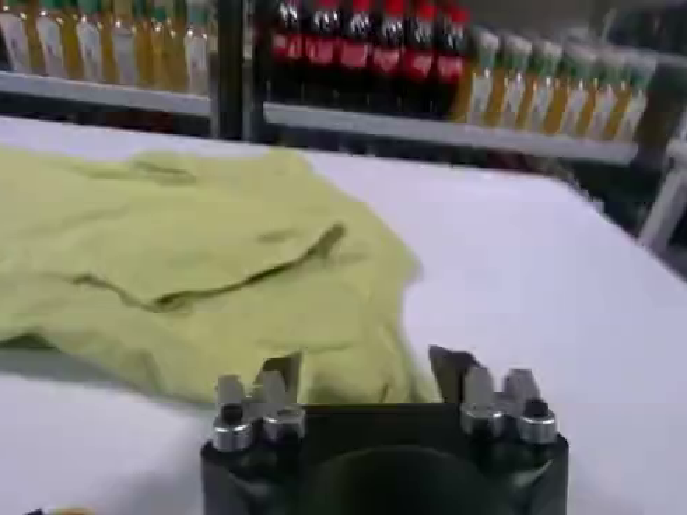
Input: The surface at (542, 321) is how far from the camera? Measure in cm.
Output: It's roughly 31.6 centimeters from the lens.
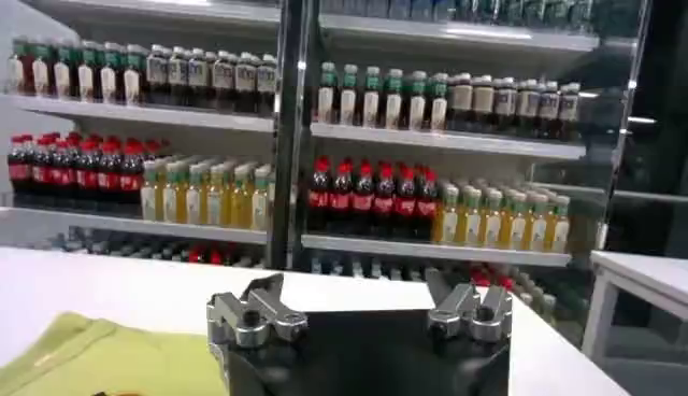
Input: The surface at (325, 186) is how far from the camera? Measure in cm.
Output: It's roughly 115.1 centimeters from the lens.
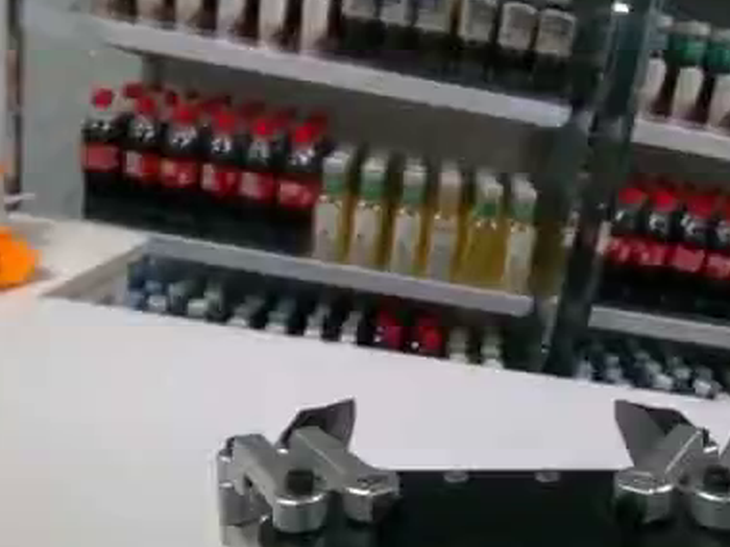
Input: The surface at (588, 352) is how far from the camera? Measure in cm.
Output: It's roughly 138.3 centimeters from the lens.
